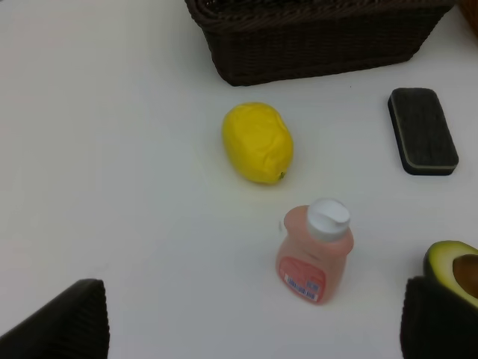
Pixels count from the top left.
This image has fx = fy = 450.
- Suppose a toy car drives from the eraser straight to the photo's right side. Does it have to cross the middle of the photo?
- No.
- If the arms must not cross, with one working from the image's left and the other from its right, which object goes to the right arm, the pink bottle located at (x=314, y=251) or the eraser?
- The eraser.
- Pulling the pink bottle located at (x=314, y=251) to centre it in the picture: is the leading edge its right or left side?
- Left.
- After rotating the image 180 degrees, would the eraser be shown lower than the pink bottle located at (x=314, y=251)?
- Yes.
